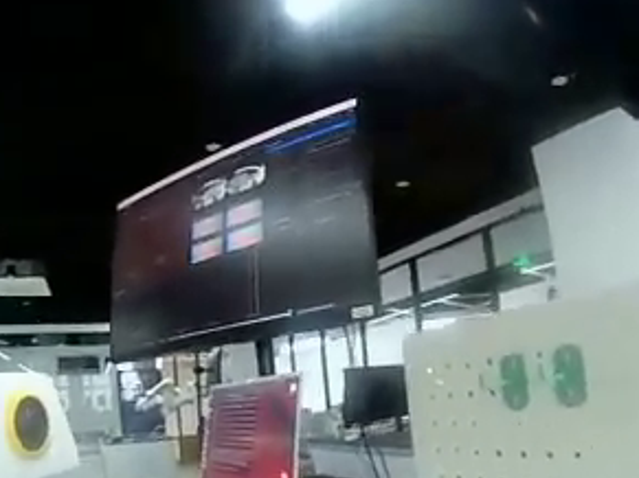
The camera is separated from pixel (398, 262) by 503.9cm.
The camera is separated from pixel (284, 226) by 72.8cm.
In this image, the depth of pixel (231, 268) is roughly 76.2cm.
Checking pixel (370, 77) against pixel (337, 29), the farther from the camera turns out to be pixel (370, 77).
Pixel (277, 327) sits 69.9cm from the camera.
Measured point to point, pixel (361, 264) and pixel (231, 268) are 23.6cm apart.
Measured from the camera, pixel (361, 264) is 64.4cm away.
